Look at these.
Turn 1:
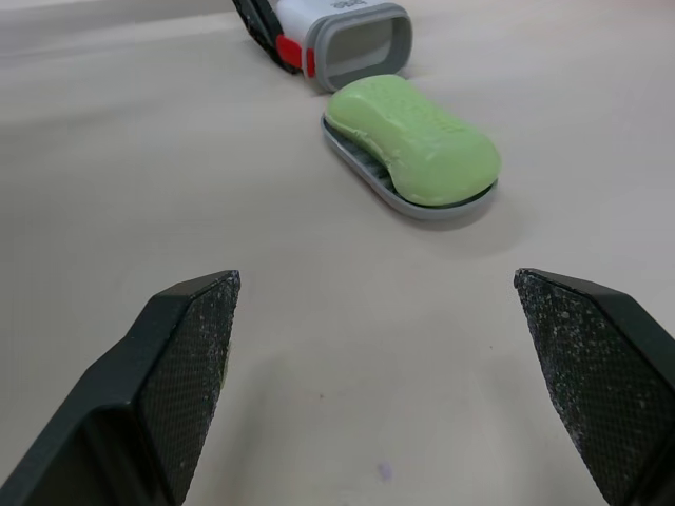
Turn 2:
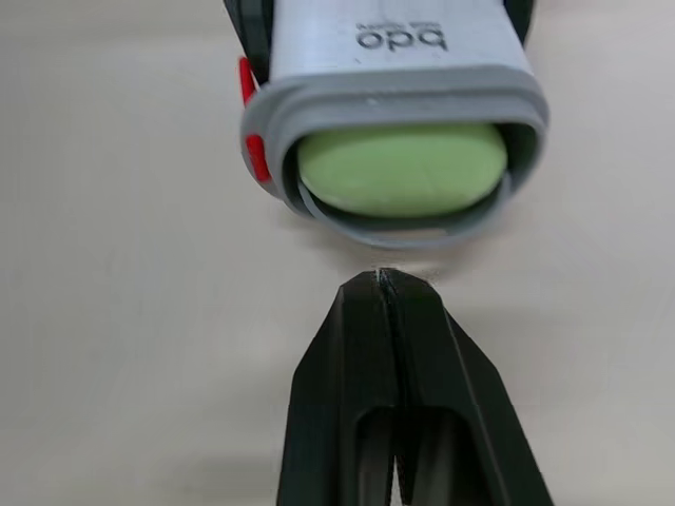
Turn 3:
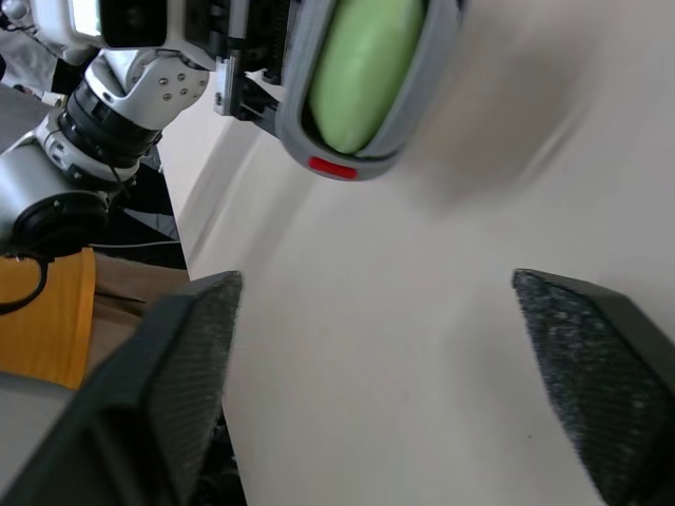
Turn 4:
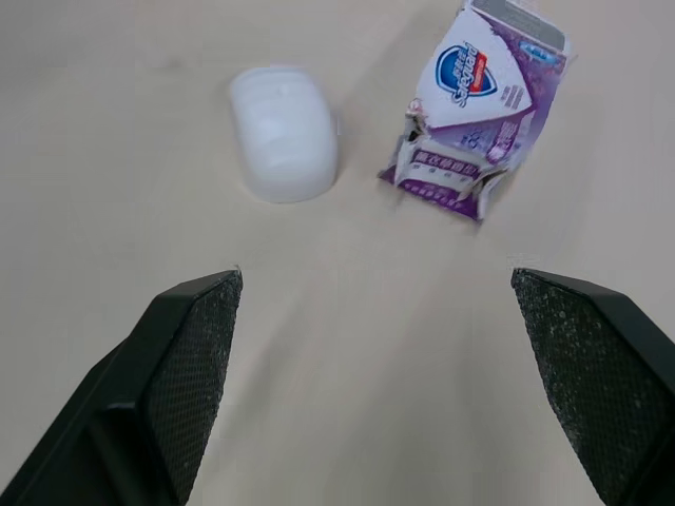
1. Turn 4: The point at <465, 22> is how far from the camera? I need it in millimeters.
147
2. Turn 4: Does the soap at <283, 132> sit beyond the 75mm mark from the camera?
Yep
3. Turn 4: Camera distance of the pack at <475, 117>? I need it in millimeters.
143
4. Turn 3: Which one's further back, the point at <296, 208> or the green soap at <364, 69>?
point at <296, 208>
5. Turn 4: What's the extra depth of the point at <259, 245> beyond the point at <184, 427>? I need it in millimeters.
85
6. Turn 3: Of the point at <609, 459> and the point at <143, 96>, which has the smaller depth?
point at <609, 459>
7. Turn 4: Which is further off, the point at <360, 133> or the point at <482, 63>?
point at <360, 133>
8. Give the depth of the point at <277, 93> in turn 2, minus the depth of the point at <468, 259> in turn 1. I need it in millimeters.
-69
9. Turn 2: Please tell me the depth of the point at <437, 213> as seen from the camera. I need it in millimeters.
102
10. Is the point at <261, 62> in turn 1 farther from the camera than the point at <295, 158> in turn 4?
Yep
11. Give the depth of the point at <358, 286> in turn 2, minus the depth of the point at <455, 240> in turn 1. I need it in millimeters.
-76
